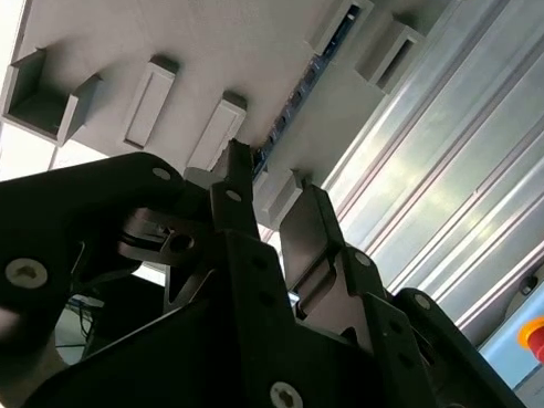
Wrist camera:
- range to the stick: 262 millimeters
- sensor-to-surface at (347, 307) distance: 108 millimeters
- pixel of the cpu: Not visible
